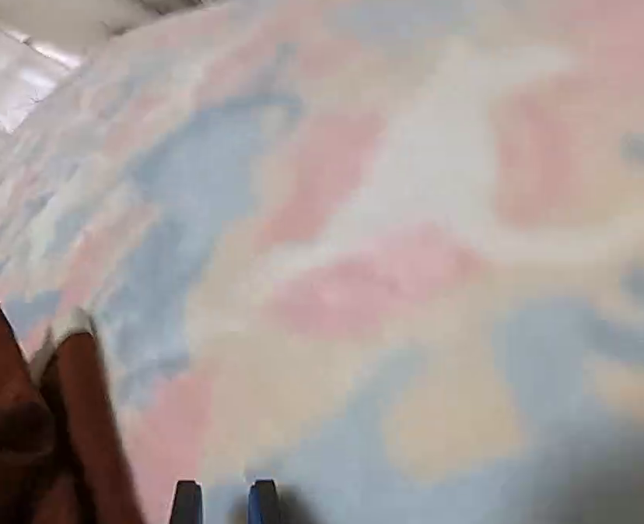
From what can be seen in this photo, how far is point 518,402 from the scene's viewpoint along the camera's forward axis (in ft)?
0.347

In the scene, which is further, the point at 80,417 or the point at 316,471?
the point at 80,417

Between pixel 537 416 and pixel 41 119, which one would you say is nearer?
pixel 537 416

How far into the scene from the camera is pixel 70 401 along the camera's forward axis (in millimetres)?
185

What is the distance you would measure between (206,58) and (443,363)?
0.358 metres

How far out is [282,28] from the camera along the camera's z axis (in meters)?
0.328

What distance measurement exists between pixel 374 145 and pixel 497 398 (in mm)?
114

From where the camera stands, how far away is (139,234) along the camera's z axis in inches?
10.48

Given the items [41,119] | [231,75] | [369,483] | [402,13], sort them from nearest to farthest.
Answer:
1. [369,483]
2. [402,13]
3. [231,75]
4. [41,119]

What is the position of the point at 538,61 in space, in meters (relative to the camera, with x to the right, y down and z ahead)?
(0.090, -0.085, 0.169)

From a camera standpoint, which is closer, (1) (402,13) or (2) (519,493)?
(2) (519,493)

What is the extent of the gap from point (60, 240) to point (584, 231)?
371 millimetres

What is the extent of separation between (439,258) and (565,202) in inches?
1.76

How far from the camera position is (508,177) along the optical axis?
5.74 inches

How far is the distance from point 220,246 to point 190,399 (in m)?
0.073

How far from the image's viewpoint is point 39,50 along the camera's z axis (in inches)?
42.00

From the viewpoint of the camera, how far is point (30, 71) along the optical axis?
42.32 inches

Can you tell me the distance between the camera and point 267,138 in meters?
0.242

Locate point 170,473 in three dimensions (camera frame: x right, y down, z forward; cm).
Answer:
(-5.0, 7.0, 14.3)

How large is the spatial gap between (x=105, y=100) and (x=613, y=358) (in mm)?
589

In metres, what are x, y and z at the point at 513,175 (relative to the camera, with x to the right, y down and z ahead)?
(0.062, -0.030, 0.145)

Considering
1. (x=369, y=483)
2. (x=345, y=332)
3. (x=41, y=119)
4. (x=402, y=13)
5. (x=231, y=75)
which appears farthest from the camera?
(x=41, y=119)

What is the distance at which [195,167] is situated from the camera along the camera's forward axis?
0.270 metres
